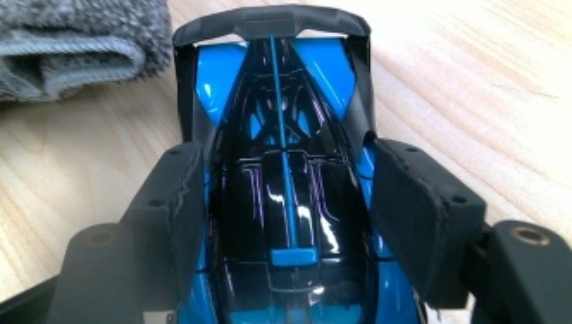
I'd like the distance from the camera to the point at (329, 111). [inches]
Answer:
4.0
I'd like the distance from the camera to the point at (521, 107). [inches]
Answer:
6.1
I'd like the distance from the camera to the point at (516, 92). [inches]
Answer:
6.2
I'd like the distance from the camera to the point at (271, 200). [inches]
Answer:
3.4
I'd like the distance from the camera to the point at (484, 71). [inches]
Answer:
6.4
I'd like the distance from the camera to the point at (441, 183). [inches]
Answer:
2.9
